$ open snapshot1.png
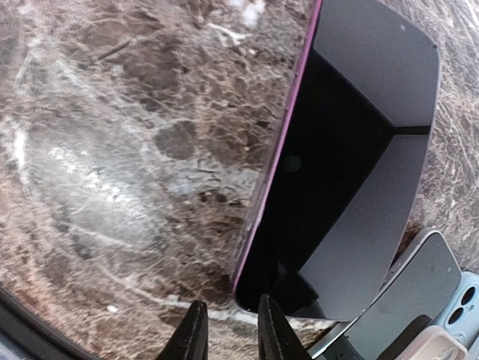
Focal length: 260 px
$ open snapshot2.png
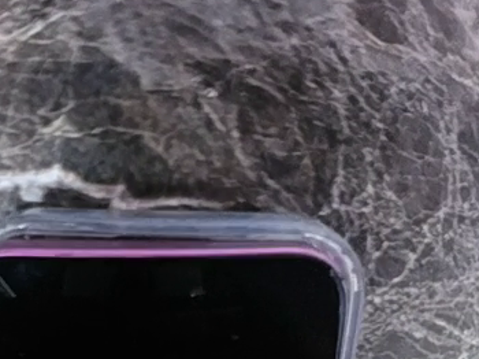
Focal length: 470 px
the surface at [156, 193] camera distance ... 8.8 centimeters
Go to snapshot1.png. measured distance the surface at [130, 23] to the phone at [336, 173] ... 10.6 centimeters
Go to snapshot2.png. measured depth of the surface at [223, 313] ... 8.3 centimeters
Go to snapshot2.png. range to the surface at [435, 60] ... 9.7 centimeters
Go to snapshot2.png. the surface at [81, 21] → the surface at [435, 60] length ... 7.6 centimeters
